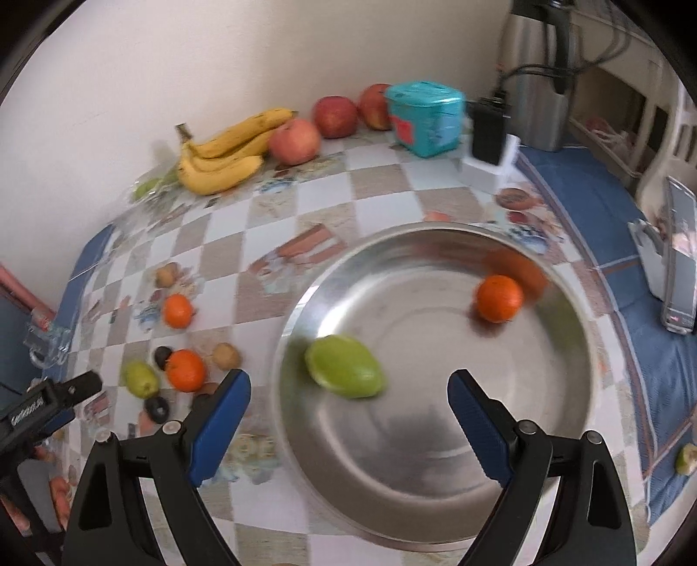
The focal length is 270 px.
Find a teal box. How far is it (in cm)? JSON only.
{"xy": [429, 116], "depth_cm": 24.1}
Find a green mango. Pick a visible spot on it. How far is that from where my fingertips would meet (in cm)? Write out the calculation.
Where the fingertips would meet: at (349, 373), depth: about 12.9 cm
Green mango: at (344, 367), depth: about 16.3 cm
Ahead = object depth - fingertip depth = 16.3 - 12.9 = 3.4 cm
Right of the fingertips: about -0.3 cm
Down from the fingertips: about 0.6 cm
Distance = sqrt(ahead^2 + right^2 + down^2) = sqrt(3.4^2 + (-0.3)^2 + 0.6^2) = 3.5 cm
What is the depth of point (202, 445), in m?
0.064
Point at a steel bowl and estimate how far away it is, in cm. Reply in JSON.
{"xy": [436, 470], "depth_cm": 14.6}
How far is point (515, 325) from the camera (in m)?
0.179
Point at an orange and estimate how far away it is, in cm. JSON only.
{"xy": [499, 298], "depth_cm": 16.5}
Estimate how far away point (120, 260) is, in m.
0.363
